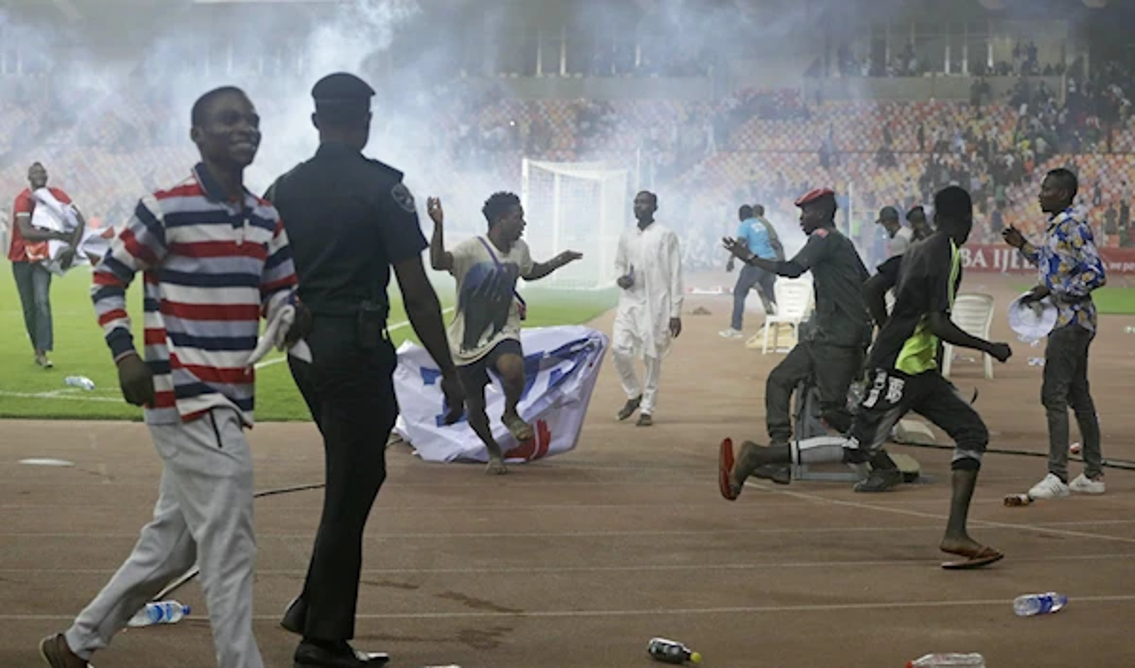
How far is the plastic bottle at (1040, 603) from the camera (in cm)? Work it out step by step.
Edge pixels: (1012, 607), (1068, 600)
Real span ≈ 21.5 cm
Span in the image = √((1068 − 1012)² + (607 − 600)²) = 56 px
Focal length ≈ 1730 px
Distance from the camera = focal length × real span / span in the image = 1730 × 21.5 / 56 = 664.2 cm
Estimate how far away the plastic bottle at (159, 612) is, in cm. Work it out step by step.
Edge pixels: (131, 618), (190, 612)
Real span ≈ 21.6 cm
Span in the image = √((190 − 131)² + (618 − 612)²) = 59 px
Distance from the camera = focal length × real span / span in the image = 1730 × 21.6 / 59 = 633.4 cm
